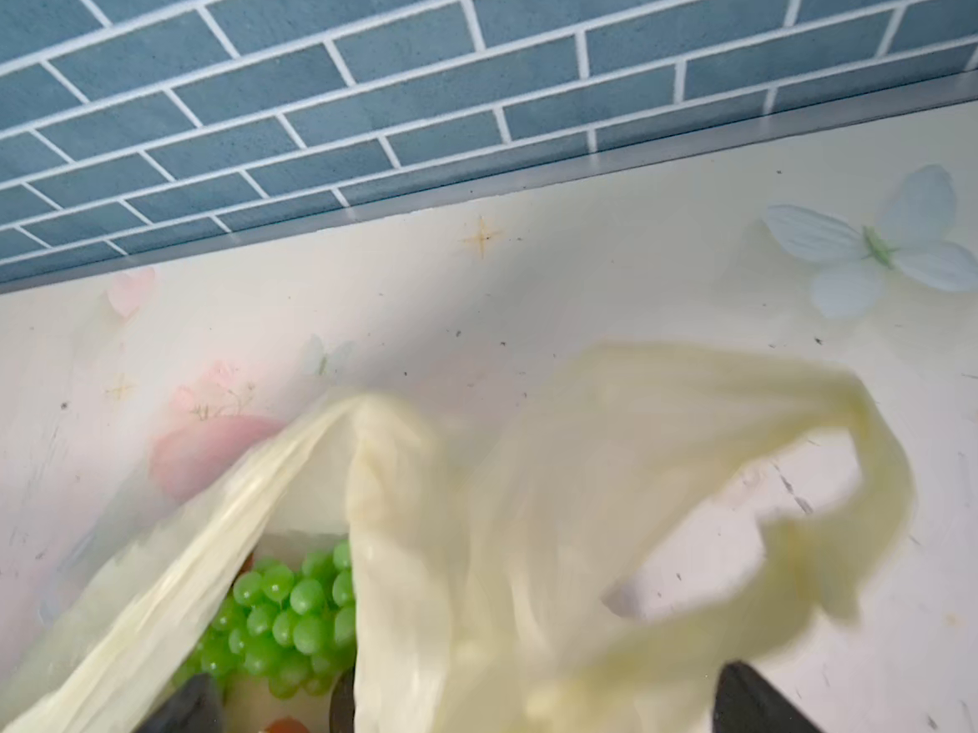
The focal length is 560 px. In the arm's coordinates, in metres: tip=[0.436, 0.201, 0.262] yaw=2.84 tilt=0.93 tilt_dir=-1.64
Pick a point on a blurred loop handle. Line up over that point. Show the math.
Blurred loop handle: at (773, 475)
Going straight down, the gripper lands at: (593, 663)
Error right in the picture ≈ 0.111 m
Error up in the picture ≈ 0.089 m
Picture right, in the arm's axes = (cos(yaw), sin(yaw)) = (cos(2.84), sin(2.84)) = (-0.955, 0.297)
Picture up, in the arm's axes = (-sin(yaw), cos(yaw)) = (-0.297, -0.955)
Move = error right · picture right + error up · picture up = 0.111 · (-0.955, 0.297) + 0.089 · (-0.297, -0.955) = (-0.132, -0.052) m
New position = tip + move = (0.436, 0.201) + (-0.132, -0.052) = (0.304, 0.149) m
Distance to move = √((-0.132)² + (-0.052)²) = 0.142 m
Lined up before the move (within 0.02 m)? 0.142 ≥ 0.02, so no
